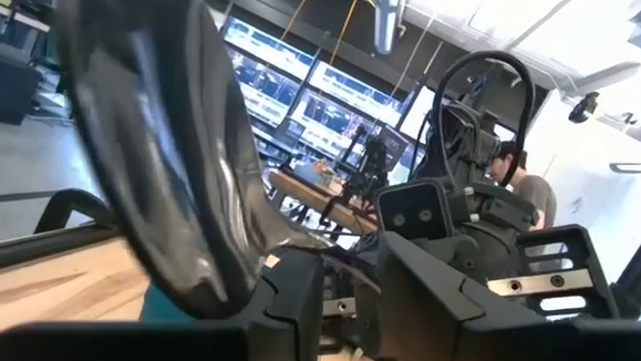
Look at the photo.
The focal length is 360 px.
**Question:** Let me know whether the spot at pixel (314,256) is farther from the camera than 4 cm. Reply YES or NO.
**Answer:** YES

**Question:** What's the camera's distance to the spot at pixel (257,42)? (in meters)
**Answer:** Roughly 4.585 m

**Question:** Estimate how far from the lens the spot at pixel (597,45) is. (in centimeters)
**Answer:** Roughly 341.0 cm

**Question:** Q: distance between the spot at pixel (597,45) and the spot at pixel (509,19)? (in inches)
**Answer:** Roughly 33.2 in

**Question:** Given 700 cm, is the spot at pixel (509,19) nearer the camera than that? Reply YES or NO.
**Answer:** YES

